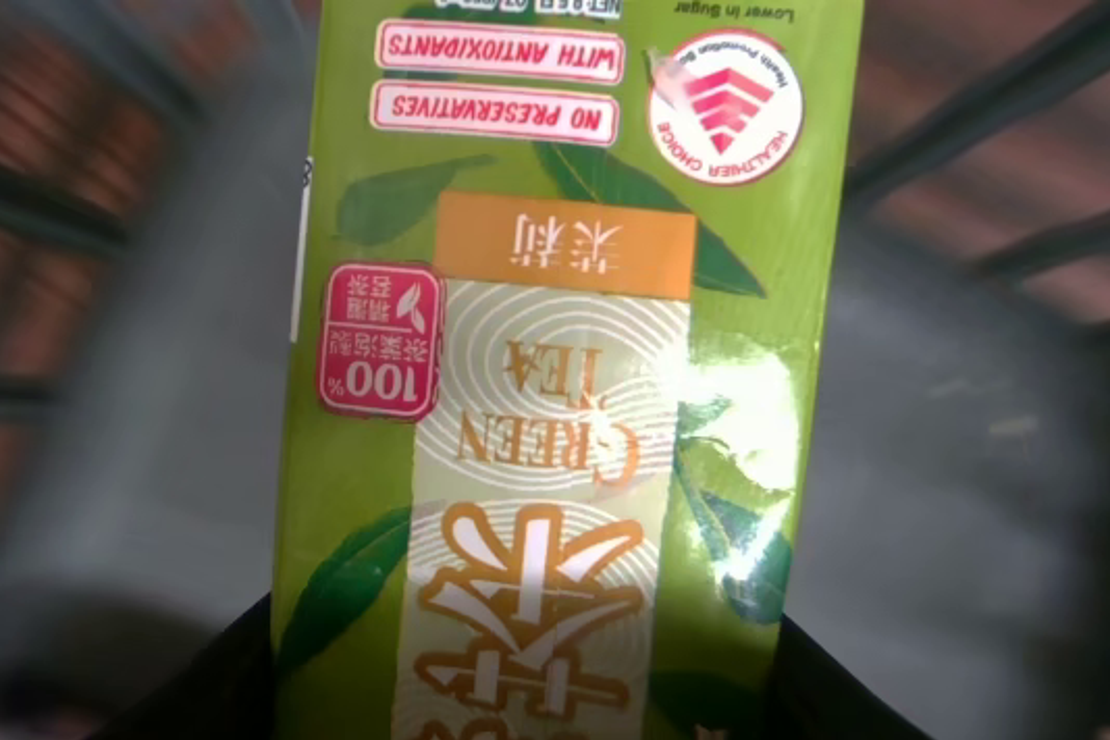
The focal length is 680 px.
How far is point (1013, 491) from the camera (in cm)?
15.6
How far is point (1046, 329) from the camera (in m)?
0.154
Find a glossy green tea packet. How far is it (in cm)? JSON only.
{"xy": [576, 165], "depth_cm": 6.6}
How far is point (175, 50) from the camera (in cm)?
14.3
